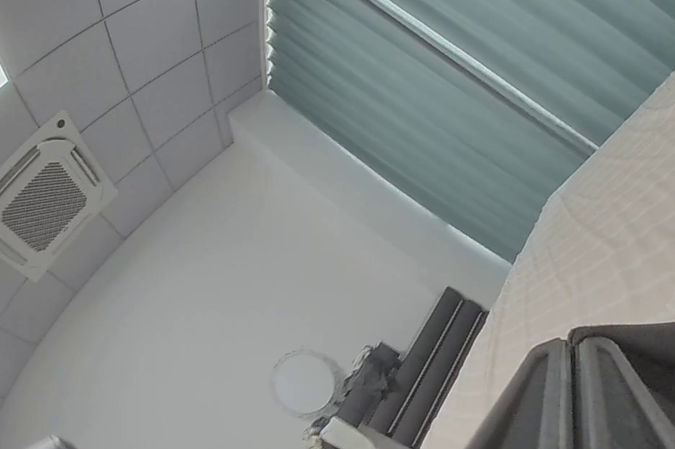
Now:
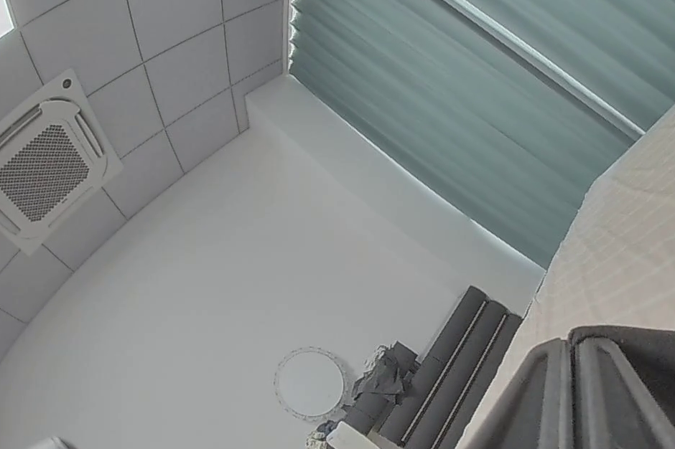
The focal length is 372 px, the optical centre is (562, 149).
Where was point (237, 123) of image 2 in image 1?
[221, 140]
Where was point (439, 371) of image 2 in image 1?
[421, 367]
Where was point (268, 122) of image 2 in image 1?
[250, 137]
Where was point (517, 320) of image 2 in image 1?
[492, 317]
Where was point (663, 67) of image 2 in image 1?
[613, 89]
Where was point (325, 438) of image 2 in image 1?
[319, 433]
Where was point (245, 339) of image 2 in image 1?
[242, 345]
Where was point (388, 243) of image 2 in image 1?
[369, 248]
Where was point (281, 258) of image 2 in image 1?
[271, 267]
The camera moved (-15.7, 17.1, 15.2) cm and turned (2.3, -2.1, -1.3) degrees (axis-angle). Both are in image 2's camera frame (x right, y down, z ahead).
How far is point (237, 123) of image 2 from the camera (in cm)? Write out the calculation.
Match in image 1: (221, 140)
Lens distortion: too large to triangulate
Depth by eye ~ 256.6 cm
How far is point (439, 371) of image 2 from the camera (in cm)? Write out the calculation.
Match in image 1: (421, 367)
Lens distortion: too large to triangulate
Depth by eye ~ 212.3 cm
